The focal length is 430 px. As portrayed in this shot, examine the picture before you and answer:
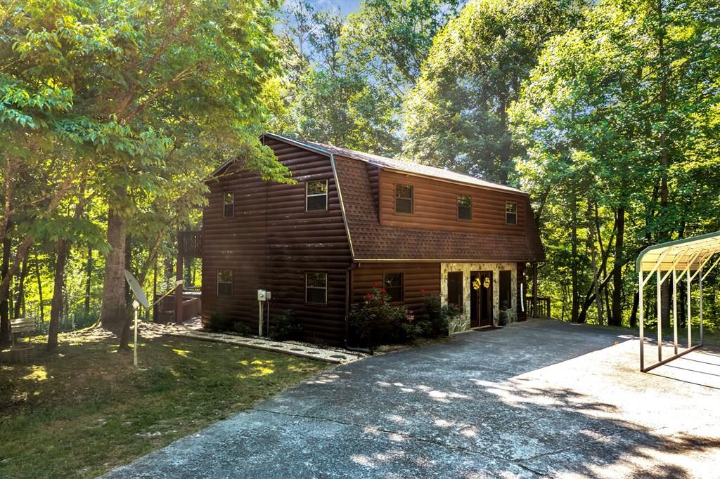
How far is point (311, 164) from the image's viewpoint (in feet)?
45.9

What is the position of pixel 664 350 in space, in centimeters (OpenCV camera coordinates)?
(894, 328, 1262)

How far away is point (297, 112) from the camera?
105 feet

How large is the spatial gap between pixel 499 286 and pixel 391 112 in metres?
19.8

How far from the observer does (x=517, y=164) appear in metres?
22.2

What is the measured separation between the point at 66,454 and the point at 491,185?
16603 mm

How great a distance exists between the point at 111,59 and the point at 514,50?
26195mm

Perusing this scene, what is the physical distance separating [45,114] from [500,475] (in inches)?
329

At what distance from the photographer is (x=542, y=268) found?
26.3m

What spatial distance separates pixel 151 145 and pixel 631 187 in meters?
18.6

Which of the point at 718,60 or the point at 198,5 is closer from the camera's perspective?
the point at 198,5

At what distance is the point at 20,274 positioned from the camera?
716 inches

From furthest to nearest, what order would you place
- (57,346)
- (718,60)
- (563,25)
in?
(563,25)
(718,60)
(57,346)

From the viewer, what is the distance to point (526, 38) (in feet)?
91.3

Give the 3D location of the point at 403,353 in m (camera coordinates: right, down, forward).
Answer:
(1.20, 3.18, 11.94)

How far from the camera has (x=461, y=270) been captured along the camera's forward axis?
16359 mm

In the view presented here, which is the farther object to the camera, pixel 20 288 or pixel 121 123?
pixel 20 288

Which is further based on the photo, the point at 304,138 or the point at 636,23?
the point at 304,138

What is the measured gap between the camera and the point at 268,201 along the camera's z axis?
50.0ft

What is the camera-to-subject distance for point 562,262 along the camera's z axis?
25766mm

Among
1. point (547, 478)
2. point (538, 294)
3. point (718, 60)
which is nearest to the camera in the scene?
point (547, 478)

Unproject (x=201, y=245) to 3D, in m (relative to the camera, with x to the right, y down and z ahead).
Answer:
(-6.39, 0.24, 17.30)

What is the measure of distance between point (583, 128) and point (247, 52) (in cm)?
1467
